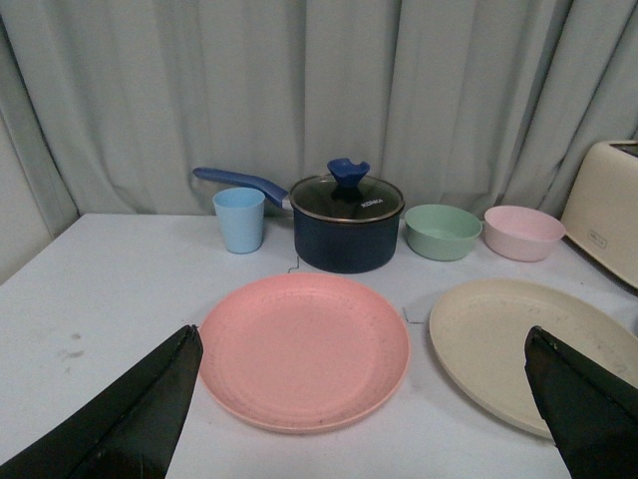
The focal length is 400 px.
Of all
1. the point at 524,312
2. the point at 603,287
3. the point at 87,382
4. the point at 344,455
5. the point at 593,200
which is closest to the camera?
the point at 344,455

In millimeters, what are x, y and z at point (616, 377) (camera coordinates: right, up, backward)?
(61, -27, -80)

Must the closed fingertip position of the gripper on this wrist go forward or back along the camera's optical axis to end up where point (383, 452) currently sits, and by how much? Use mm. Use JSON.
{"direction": "forward", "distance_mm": 240}

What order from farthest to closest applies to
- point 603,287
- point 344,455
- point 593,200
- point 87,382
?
point 593,200 > point 603,287 > point 87,382 > point 344,455

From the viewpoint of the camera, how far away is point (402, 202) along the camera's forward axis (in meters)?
0.573

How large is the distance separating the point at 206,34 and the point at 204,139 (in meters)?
0.152

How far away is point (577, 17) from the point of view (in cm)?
52.3

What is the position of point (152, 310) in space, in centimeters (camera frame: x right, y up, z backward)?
(-20.9, -8.2, -49.8)

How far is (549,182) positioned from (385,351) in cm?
45.8

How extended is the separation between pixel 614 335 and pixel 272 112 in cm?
52.1

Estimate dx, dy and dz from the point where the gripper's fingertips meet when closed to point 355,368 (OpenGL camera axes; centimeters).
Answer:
(3.0, -10.9, -31.8)

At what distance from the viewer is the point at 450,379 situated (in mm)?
409

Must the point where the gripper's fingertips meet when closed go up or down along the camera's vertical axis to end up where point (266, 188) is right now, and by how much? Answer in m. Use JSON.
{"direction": "up", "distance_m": 0.110}

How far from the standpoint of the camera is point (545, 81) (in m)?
0.584

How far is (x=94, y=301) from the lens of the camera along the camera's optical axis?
20.18 inches

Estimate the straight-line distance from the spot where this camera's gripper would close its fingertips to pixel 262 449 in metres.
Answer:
0.291

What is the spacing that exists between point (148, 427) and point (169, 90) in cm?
58.5

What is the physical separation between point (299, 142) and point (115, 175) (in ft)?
1.036

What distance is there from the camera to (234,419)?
365mm

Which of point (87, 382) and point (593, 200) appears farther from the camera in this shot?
point (593, 200)

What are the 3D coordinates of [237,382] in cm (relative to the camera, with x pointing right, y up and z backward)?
(-8.1, -13.8, -39.9)

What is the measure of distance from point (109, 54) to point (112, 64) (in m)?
0.013

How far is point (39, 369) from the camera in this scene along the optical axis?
41.2 centimetres

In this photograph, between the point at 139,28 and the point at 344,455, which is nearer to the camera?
the point at 344,455

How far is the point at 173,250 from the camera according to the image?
0.623m

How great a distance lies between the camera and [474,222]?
634 mm
